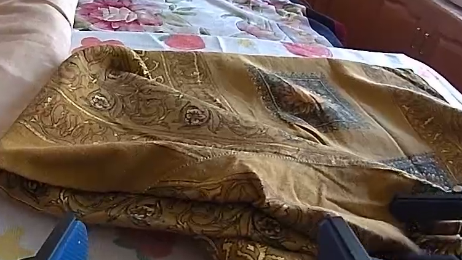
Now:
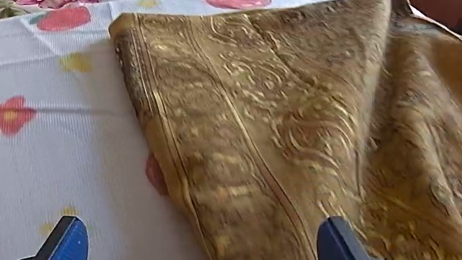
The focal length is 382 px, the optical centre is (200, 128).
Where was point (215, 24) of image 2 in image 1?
[299, 64]
